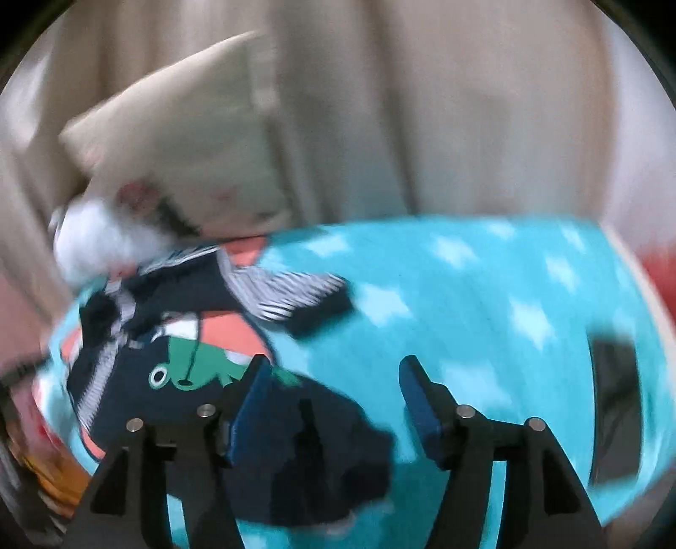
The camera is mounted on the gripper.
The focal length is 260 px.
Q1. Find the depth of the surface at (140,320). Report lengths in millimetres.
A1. Approx. 278 mm

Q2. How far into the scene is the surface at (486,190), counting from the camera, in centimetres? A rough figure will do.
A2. Approx. 30 cm

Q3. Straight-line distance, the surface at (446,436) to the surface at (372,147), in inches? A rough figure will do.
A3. Approx. 12 in

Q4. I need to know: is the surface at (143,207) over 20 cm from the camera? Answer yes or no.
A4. Yes

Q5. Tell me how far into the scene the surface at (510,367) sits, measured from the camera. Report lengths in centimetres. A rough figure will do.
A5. Approx. 18 cm

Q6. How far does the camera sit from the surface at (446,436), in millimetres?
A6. Approx. 67 mm

